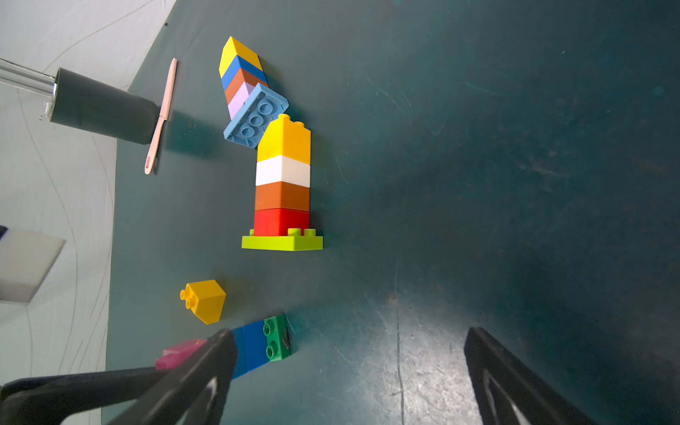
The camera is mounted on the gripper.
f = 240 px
**Question:** lateral delta fingertips to the blue brick @ x=265, y=105
Reply in plain English.
**Answer:** Maybe 0.076 metres to the left.

**Question:** lateral offset of the green brick @ x=275, y=329 from the gripper fingers? Reply in plain English.
**Answer:** My estimate is 0.059 metres to the left.

**Question:** How far must you still advance to be level with the green brick @ x=275, y=329? Reply in plain English.
**Answer:** Approx. 0.074 metres.

**Question:** Ignoring left-right and up-down, how far ahead of the fingers along the tool axis is the blue brick @ x=265, y=105? Reply in plain English.
**Answer:** Something like 0.182 metres.

